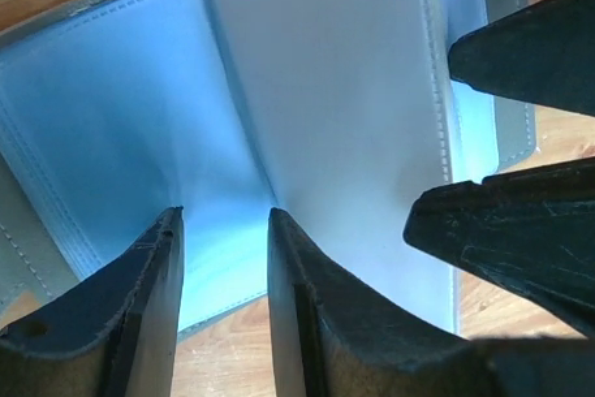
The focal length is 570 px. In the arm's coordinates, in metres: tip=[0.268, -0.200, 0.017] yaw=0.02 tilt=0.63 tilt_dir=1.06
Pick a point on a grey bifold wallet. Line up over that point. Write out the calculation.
Grey bifold wallet: at (228, 89)
Going straight down, the gripper lands at: (219, 213)
Error right in the image ≈ 0.002 m
Error up in the image ≈ 0.034 m
Image right, in the arm's axes = (cos(yaw), sin(yaw)) = (cos(0.02), sin(0.02)) = (1.000, 0.020)
Image up, in the arm's axes = (-sin(yaw), cos(yaw)) = (-0.020, 1.000)
Move = error right * image right + error up * image up = 0.002 * (1.000, 0.020) + 0.034 * (-0.020, 1.000) = (0.001, 0.034) m
Goal = tip + move = (0.268, -0.200) + (0.001, 0.034) = (0.269, -0.166) m
Distance to move = sqrt(0.001^2 + 0.034^2) = 0.034 m
Lined up before the move (within 0.02 m)? 0.034 >= 0.02, so no
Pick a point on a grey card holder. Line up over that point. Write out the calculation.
Grey card holder: at (9, 263)
Going straight down, the gripper lands at: (219, 213)
Error right in the image ≈ -0.054 m
Error up in the image ≈ -0.007 m
Image right, in the arm's axes = (cos(yaw), sin(yaw)) = (cos(0.02), sin(0.02)) = (1.000, 0.020)
Image up, in the arm's axes = (-sin(yaw), cos(yaw)) = (-0.020, 1.000)
Move = error right * image right + error up * image up = -0.054 * (1.000, 0.020) + (-0.007) * (-0.020, 1.000) = (-0.054, -0.008) m
Goal = tip + move = (0.268, -0.200) + (-0.054, -0.008) = (0.214, -0.208) m
Distance to move = sqrt((-0.054)^2 + (-0.008)^2) = 0.055 m
Lined up before the move (within 0.02 m)? 0.055 >= 0.02, so no
